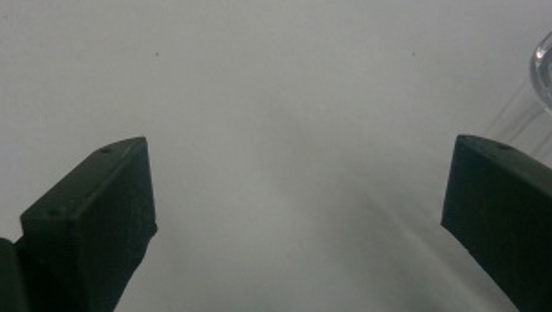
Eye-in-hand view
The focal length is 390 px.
Query: which is deeper the surface at (x=343, y=118) or the surface at (x=208, y=29)
Result: surface at (x=208, y=29)
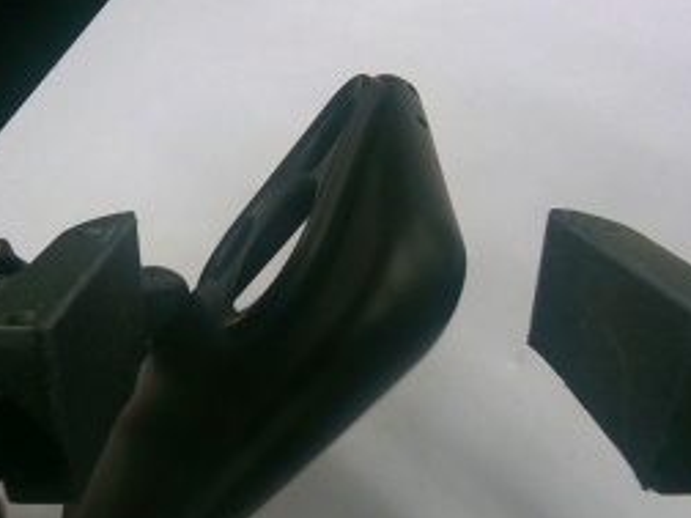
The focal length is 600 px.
Query: which is deeper the surface at (x=618, y=404) or the surface at (x=91, y=204)
Result: surface at (x=91, y=204)
